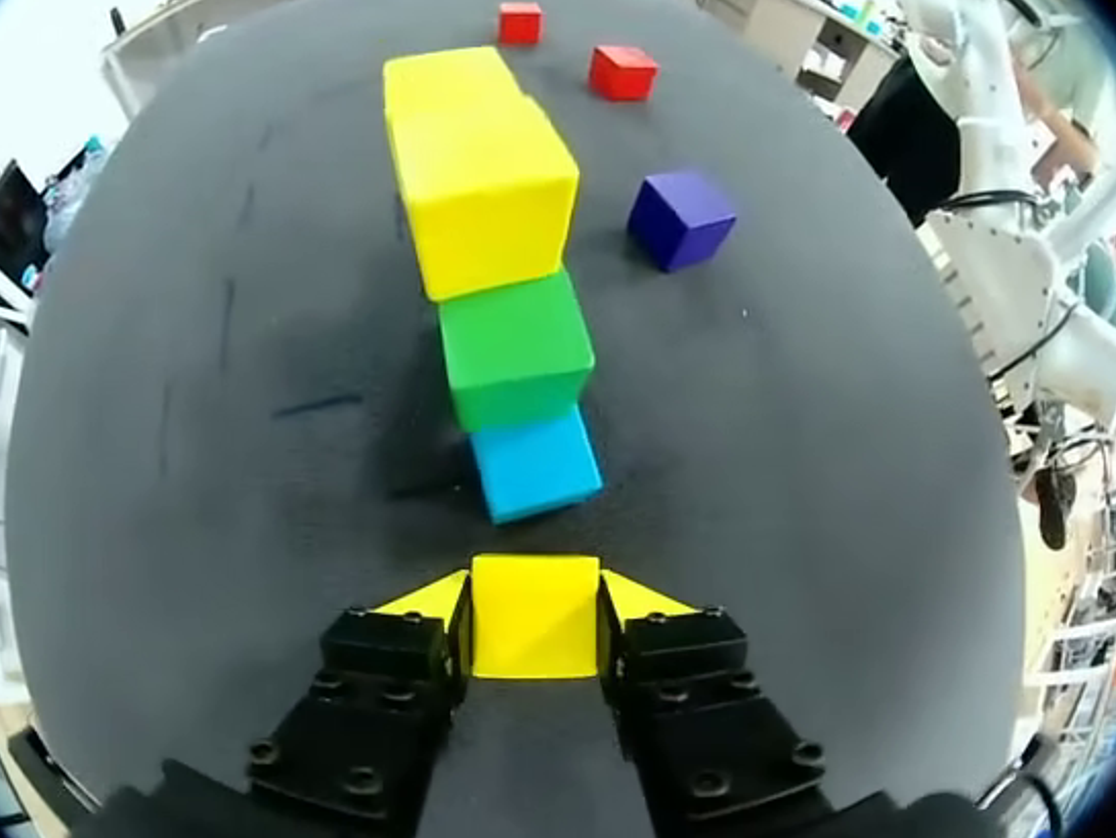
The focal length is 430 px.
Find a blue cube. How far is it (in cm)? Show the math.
Pixel: (535, 466)
Endpoints: (482, 479), (593, 450)
Apparent size = √((593 - 482)² + (479 - 450)²) = 115 px
Real size ≈ 3.0 cm
Distance from the camera = focal length · real size / apparent size = 430 · 3.0 / 115 = 11.2 cm
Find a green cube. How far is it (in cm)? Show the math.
Pixel: (517, 341)
Endpoints: (450, 373), (588, 335)
Apparent size = √((588 - 450)² + (373 - 335)²) = 143 px
Real size ≈ 3.0 cm
Distance from the camera = focal length · real size / apparent size = 430 · 3.0 / 143 = 9.0 cm
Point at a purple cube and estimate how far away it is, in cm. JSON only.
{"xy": [684, 218], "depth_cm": 14.6}
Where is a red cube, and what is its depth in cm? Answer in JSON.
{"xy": [621, 70], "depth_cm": 19.4}
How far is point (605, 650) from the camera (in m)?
0.085
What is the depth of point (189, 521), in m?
0.122
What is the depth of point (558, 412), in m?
0.109
